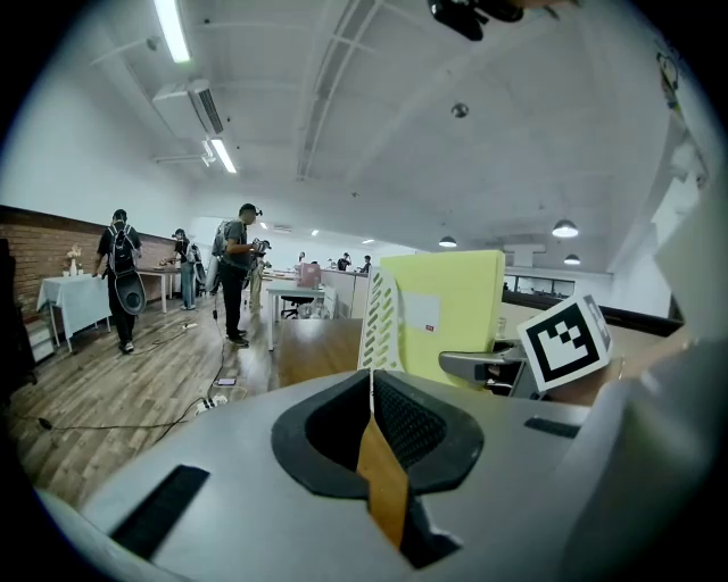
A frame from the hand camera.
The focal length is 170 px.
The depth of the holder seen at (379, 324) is 1.1 feet.
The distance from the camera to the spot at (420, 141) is 8.6 feet.
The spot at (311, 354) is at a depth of 1.9 feet.
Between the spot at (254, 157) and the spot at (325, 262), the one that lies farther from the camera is the spot at (325, 262).
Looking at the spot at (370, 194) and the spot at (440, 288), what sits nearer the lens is the spot at (440, 288).
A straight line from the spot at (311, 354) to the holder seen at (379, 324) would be 1.2 feet long.
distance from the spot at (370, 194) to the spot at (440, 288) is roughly 17.2 feet
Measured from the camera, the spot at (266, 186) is 12.7 feet away.
